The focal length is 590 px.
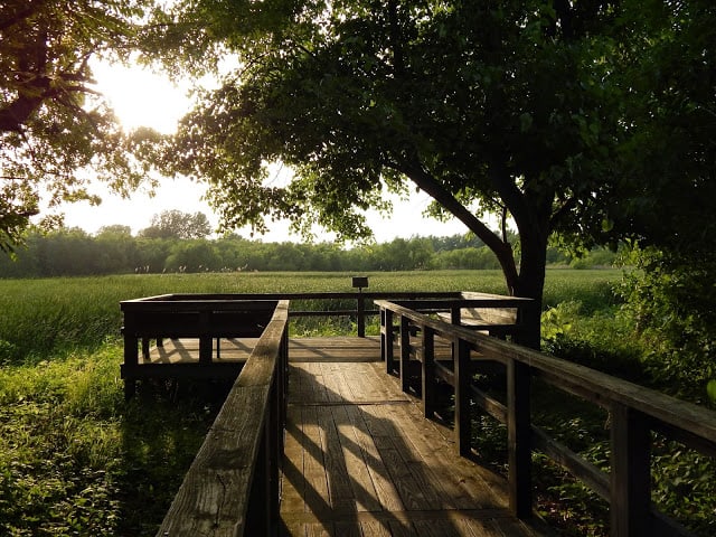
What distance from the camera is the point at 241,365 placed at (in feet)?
27.6

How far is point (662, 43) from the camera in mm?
6293

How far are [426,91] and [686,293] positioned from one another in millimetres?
4587

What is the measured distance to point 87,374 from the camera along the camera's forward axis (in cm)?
998

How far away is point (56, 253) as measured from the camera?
78.4m

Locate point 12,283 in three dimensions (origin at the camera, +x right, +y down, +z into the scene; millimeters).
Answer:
(-17741, 776, 30297)

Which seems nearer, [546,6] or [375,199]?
[546,6]

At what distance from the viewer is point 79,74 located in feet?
33.3

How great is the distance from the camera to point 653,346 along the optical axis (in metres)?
10.0

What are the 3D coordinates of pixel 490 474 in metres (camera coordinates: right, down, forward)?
(0.95, 1.48, 4.23)

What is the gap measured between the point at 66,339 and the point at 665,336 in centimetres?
1367

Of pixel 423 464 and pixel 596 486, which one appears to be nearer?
pixel 596 486

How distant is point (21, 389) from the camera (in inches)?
382

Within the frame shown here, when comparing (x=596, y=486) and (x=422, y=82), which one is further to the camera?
(x=422, y=82)

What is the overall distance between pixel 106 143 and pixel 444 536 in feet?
35.4

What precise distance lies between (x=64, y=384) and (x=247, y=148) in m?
5.14

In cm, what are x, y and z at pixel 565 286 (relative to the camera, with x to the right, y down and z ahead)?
(1107, 99, 3145)

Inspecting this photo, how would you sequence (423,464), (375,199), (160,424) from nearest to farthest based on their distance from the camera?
1. (423,464)
2. (160,424)
3. (375,199)

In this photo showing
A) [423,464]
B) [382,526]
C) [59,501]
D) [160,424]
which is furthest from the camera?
[160,424]

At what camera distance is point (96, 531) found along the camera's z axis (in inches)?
199

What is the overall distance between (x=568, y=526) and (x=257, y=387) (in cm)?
342

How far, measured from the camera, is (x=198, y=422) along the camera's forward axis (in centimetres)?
798

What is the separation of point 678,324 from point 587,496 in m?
3.05
